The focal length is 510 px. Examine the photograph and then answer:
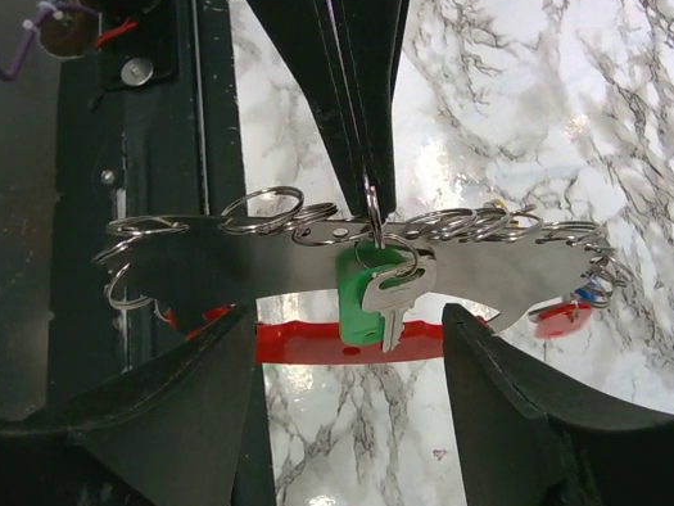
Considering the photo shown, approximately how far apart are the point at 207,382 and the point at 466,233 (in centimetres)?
7.7

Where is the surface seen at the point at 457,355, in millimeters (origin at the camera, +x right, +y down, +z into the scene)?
(30, 25, 124)

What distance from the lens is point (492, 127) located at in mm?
381

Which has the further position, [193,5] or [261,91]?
[193,5]

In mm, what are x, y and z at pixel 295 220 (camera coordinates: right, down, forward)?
(-10, -8, 132)

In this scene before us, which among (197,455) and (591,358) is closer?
(197,455)

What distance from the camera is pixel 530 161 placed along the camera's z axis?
0.366 m

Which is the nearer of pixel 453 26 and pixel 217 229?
pixel 217 229

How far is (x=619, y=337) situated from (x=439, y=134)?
0.194 meters

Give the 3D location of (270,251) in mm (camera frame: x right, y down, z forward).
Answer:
(-18, -1, 139)

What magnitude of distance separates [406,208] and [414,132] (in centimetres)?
6.5

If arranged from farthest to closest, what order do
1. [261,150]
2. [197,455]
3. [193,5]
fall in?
[193,5] > [261,150] > [197,455]

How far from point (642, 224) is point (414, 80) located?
0.205 metres

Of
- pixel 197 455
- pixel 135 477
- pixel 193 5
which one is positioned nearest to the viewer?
pixel 135 477

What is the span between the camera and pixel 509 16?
0.411 m

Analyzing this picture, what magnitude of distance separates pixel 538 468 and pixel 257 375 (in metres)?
0.306

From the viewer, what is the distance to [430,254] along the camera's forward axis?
0.141 metres

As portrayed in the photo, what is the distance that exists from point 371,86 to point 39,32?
0.524m

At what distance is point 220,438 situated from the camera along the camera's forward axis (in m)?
0.112

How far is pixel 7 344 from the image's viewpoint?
0.396m

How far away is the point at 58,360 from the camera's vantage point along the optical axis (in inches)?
15.07

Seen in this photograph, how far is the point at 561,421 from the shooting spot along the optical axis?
0.209 feet

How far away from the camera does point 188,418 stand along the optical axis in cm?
9.4
